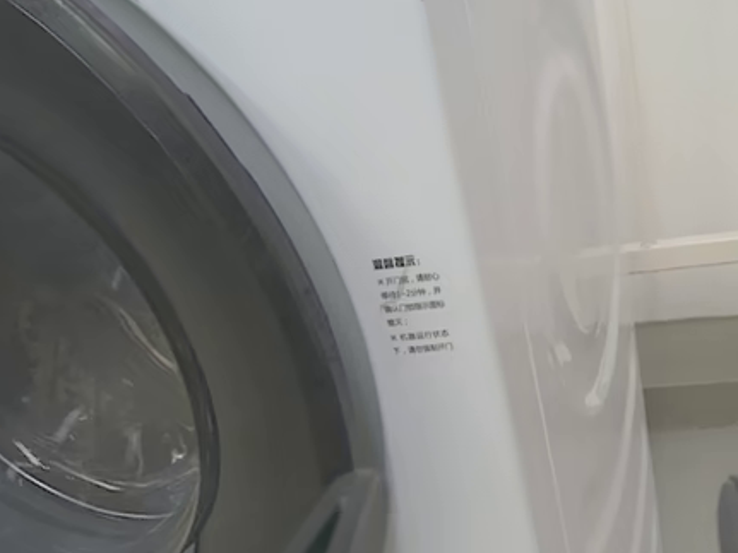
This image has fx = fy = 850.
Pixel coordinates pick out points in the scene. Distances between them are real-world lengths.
Between the spot at [279, 202] and the spot at [559, 151], how far is it? Use a full sentence.
The segment joining the spot at [559, 151] and the spot at [279, 202] has a length of 21.2 cm.
In the actual world, the spot at [552, 456] is how far from the spot at [644, 127]? Use a full sentence.
The spot at [644, 127] lies at a distance from the spot at [552, 456] of about 79.4 cm.
What's the z-distance of the spot at [644, 127] from the camera? Use a full sentence.
In camera coordinates, the spot at [644, 127] has a depth of 111.1 cm.
In this picture, how far from the camera is the spot at [377, 420]? Use a full sentence.
The depth at the spot at [377, 420] is 39.1 cm.
